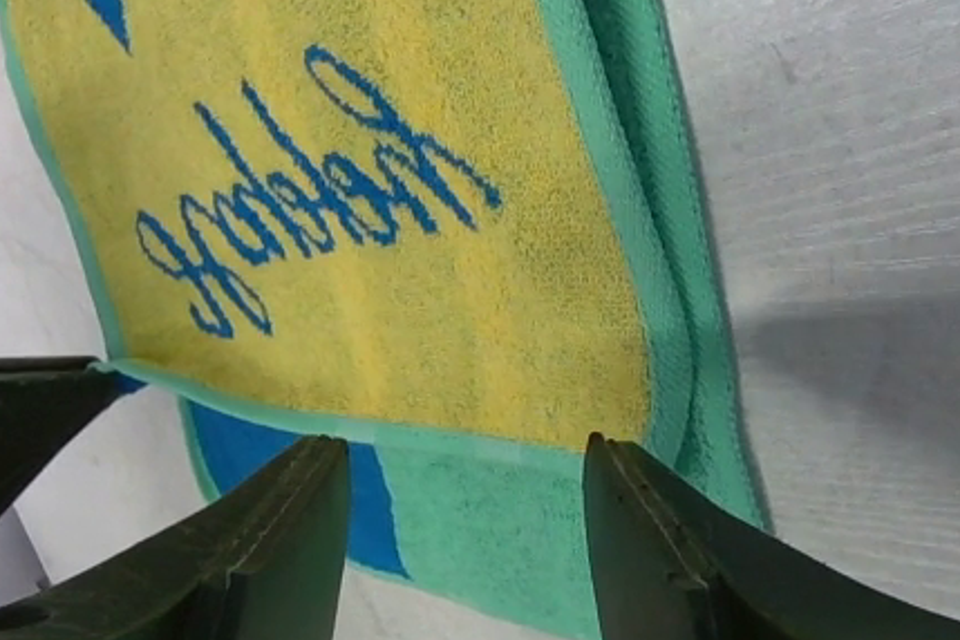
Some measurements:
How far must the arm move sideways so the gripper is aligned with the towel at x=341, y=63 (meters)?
0.026 to the left
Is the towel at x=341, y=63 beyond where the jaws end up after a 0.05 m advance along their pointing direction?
Yes
